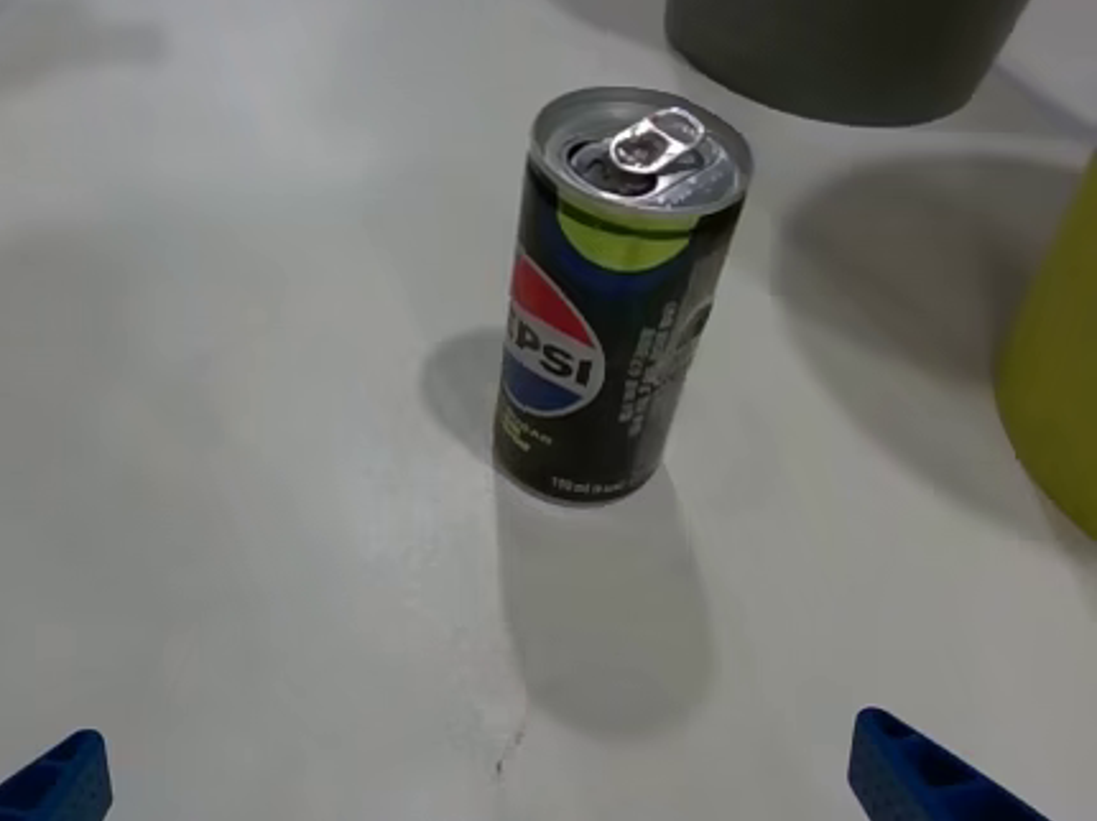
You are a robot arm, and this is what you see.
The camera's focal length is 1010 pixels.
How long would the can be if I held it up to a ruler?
It's about 10.9 cm long.
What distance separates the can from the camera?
Close to 21.6 cm.
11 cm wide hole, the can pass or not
yes
